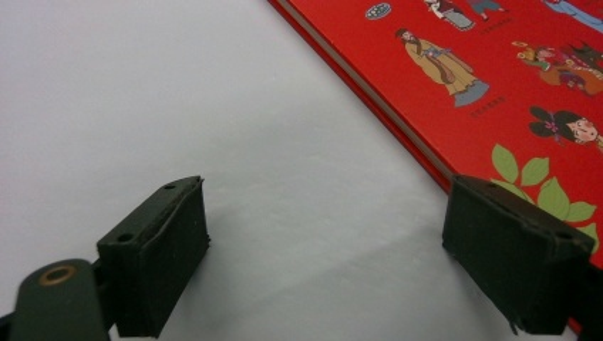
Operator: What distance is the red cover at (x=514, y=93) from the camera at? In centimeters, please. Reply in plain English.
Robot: Maybe 11.6 cm.
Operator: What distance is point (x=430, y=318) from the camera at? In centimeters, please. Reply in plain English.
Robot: Maybe 9.0 cm.
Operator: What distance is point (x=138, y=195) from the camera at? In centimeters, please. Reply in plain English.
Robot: Maybe 11.0 cm.
